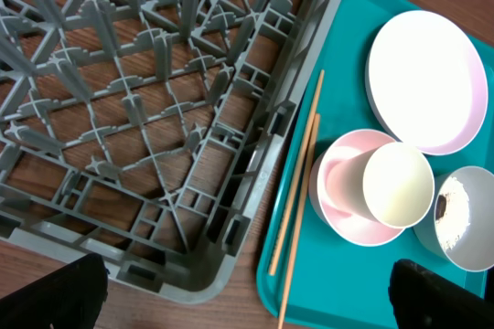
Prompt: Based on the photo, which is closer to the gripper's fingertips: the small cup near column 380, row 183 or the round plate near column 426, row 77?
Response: the small cup

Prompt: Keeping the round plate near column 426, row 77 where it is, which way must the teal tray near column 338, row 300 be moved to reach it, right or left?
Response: right

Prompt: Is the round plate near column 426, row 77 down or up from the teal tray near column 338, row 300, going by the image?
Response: up

